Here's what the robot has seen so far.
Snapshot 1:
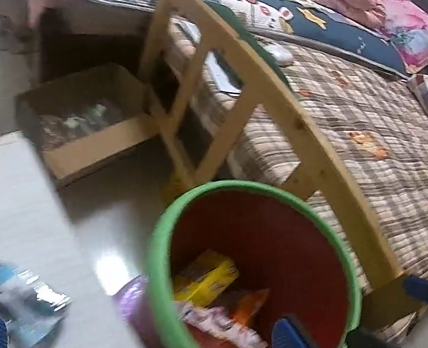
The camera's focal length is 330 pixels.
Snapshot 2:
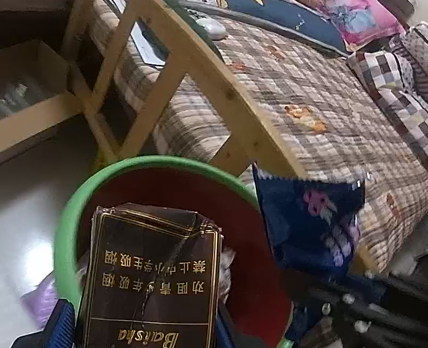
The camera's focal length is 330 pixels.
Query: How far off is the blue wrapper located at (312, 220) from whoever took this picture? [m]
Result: The depth is 0.172 metres.
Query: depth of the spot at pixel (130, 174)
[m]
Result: Estimated at 0.315 metres.
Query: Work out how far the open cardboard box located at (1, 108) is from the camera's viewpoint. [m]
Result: 0.651 metres, roughly.
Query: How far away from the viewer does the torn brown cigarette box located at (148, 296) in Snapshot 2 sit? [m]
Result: 0.101 metres or so.
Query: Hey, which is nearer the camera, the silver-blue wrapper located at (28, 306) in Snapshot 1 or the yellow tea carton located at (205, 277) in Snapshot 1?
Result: The silver-blue wrapper.
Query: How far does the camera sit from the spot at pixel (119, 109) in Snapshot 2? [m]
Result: I'd say 0.626 metres.
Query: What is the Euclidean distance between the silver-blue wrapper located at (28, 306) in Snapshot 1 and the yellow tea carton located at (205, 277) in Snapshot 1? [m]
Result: Around 0.260 metres, point to point.
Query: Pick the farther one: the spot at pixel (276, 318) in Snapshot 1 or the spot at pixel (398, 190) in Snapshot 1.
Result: The spot at pixel (398, 190) in Snapshot 1 is further away.
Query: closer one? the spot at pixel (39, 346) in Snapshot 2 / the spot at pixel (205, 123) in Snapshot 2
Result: It looks like the spot at pixel (39, 346) in Snapshot 2 is nearer.
